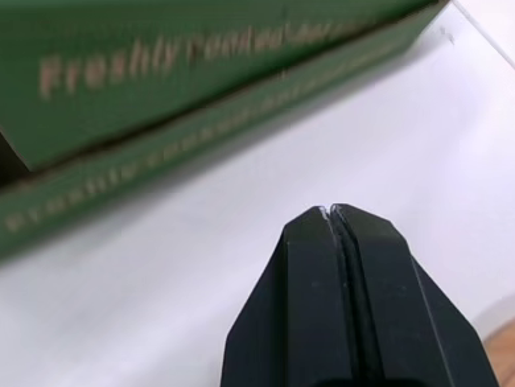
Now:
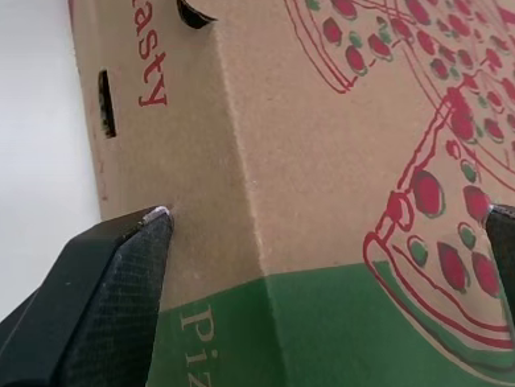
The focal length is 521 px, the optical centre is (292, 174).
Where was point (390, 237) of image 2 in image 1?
out of view
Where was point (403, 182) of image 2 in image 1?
out of view
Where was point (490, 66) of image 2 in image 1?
out of view
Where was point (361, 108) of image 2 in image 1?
out of view
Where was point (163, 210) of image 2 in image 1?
out of view
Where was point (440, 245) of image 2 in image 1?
out of view
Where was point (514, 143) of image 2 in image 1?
out of view
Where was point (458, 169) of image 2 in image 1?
out of view
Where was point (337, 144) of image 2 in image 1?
out of view
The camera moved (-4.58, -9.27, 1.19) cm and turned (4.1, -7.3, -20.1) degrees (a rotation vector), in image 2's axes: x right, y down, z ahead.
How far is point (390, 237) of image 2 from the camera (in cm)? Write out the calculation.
In image 1: out of view, so can't triangulate
Depth by eye: about 10.6 cm
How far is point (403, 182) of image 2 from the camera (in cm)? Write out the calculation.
In image 1: out of view, so can't triangulate
Depth by eye: about 11.7 cm
